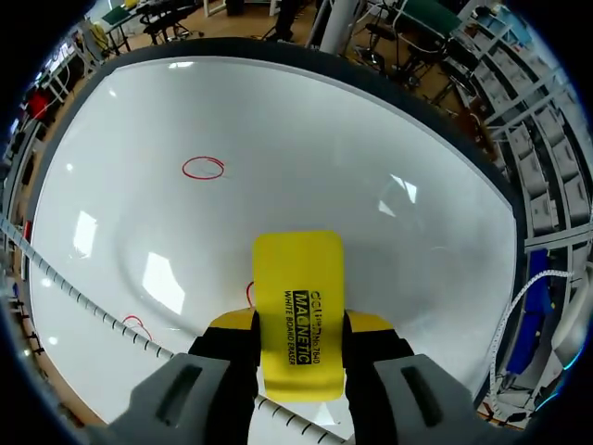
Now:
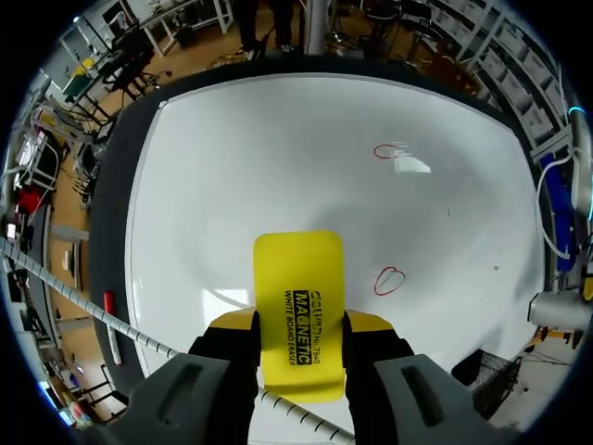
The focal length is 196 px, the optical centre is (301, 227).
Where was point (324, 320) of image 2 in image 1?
moved
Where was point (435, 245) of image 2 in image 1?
hidden
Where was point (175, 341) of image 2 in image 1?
out of view
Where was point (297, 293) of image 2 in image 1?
moved
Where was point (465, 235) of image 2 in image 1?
hidden
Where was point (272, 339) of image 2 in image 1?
moved
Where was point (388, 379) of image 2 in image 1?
on the gripper
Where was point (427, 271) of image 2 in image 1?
hidden
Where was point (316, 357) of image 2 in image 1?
moved
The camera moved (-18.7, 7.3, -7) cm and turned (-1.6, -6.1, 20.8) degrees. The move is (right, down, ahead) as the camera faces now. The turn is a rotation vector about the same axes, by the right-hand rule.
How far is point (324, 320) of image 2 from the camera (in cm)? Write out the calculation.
Same point in image 1: it moved, so can't triangulate
Estimated depth ≈ 9.1 cm
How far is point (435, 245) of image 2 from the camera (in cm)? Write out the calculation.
Same point in image 1: hidden, so can't triangulate
Estimated depth ≈ 19.6 cm
